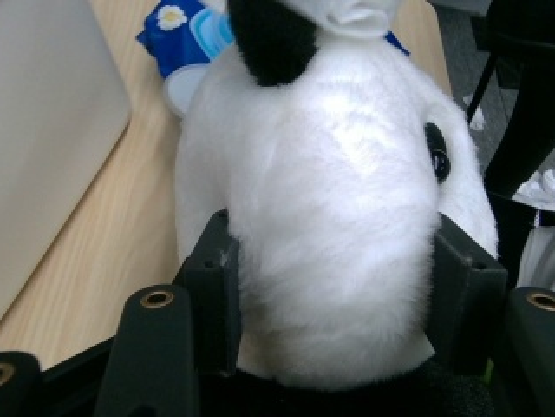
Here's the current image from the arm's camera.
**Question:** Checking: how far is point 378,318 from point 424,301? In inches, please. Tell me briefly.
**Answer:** Point 378,318 and point 424,301 sit about 0.5 inches from each other.

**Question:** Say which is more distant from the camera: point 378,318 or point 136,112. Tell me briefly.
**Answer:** Comparing point 378,318 with point 136,112, the object at greater depth is point 136,112.

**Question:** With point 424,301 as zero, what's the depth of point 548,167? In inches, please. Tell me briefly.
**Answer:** The difference in camera distance, point 548,167 minus point 424,301, is 37.7 inches.

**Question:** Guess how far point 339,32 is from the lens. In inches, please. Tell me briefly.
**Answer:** Looking through the camera, point 339,32 is about 4.2 inches away.

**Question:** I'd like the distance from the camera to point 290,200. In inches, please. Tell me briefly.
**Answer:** Point 290,200 is at a depth of 3.2 inches.

